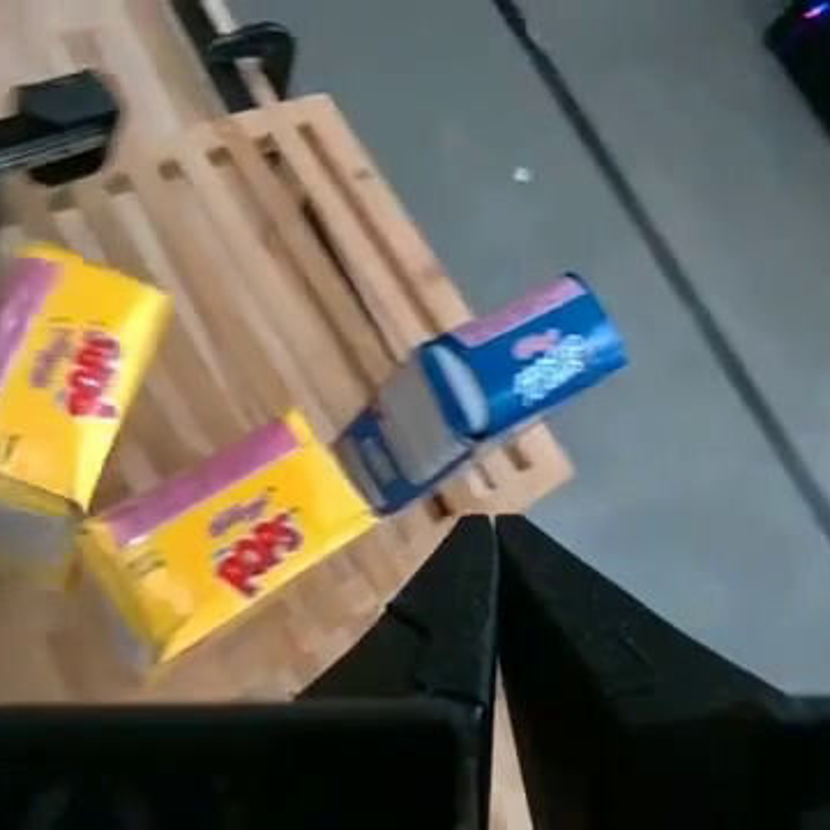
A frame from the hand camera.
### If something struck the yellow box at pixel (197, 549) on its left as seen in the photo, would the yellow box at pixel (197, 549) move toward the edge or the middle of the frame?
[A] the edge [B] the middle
[B] the middle

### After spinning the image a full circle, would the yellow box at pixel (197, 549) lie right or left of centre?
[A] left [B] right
[A] left

